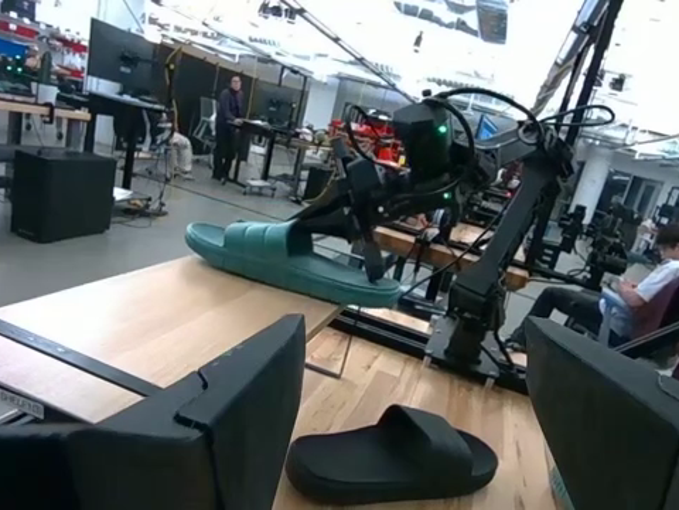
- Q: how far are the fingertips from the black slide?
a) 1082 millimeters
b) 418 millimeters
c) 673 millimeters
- b
